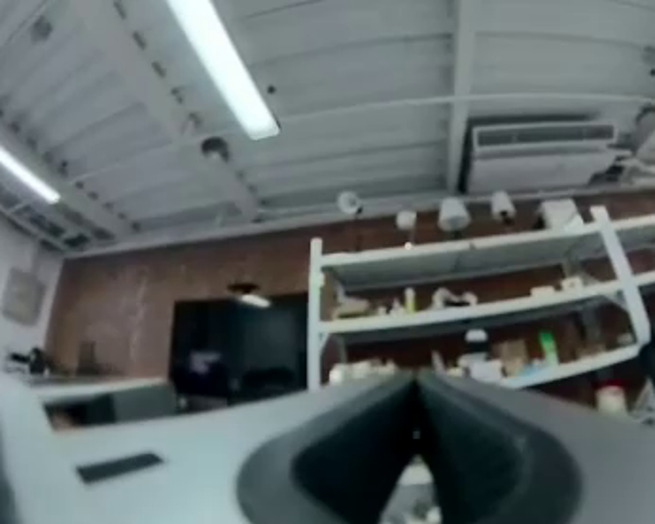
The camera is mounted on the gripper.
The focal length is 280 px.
**how far away is the point at [455, 290] from the camera in this shot**
2.10 m

**how far away is the point at [477, 4] from the camera in this shot**
0.95 m

**how far apart the point at [235, 345] and the point at [618, 192]**
3.75 m

**Which has the larger depth value, the point at [199, 176] or the point at [512, 190]?**
the point at [199, 176]

**Could you check if the point at [652, 311] is closer to the camera than 1 m? Yes or no?**
no

**How far does the camera sit from the point at [235, 345]?**
2.06 m

